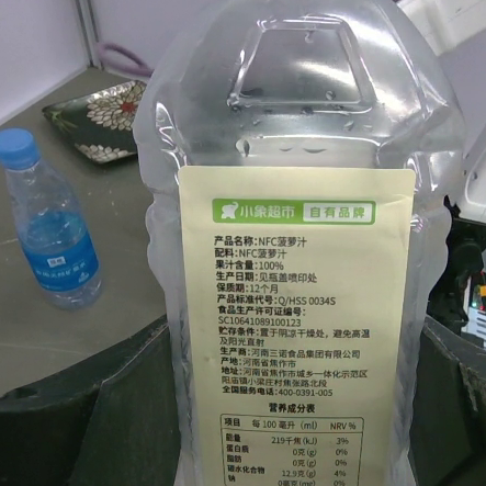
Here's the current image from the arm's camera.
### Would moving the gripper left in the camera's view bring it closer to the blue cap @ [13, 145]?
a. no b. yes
b

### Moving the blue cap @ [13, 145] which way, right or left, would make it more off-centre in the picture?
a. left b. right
a

